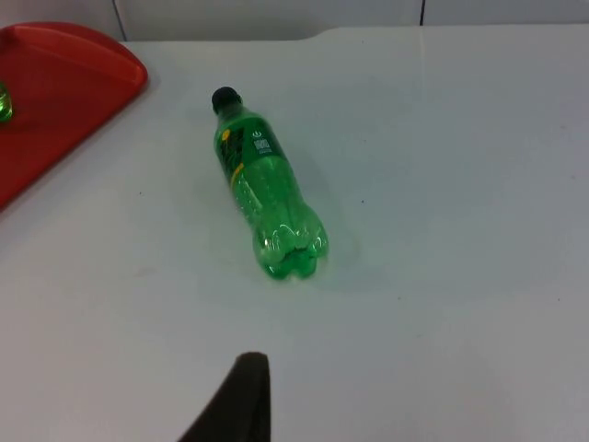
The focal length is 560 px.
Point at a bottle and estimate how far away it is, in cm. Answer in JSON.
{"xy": [289, 232], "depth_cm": 44.9}
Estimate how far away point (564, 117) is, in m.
0.58
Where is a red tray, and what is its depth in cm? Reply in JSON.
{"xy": [68, 77], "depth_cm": 67.8}
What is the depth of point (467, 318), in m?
0.44
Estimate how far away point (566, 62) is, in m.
0.65
